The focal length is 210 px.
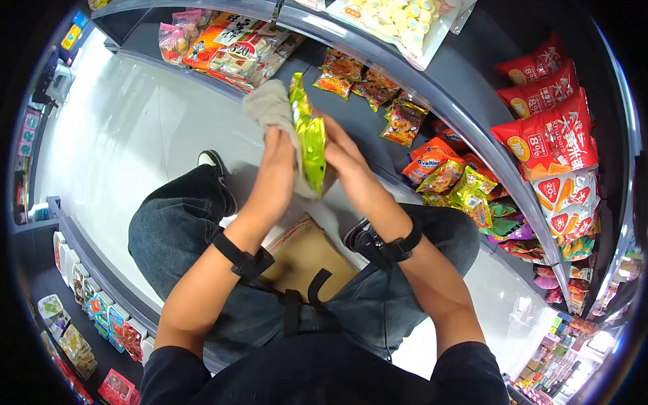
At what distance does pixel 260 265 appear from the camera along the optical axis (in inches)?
12.10

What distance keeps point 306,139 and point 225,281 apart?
210 mm

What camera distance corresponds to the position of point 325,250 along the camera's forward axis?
0.510m

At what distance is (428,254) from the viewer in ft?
0.874

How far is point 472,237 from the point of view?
0.311 meters

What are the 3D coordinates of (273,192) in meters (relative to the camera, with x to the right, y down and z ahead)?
(-0.060, -0.012, 0.246)

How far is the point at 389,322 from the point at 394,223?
239 mm

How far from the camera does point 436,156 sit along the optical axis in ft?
1.731

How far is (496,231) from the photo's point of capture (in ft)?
1.903

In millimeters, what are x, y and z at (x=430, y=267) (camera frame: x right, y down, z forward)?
(156, 95, 265)

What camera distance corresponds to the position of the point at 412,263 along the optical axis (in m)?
0.275

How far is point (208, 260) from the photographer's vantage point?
233 millimetres

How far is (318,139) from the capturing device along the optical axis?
229mm

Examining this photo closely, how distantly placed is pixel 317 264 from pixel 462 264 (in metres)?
0.343

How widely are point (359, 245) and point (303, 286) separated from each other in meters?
0.270

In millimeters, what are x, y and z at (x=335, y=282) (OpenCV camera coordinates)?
(30, 211, 522)
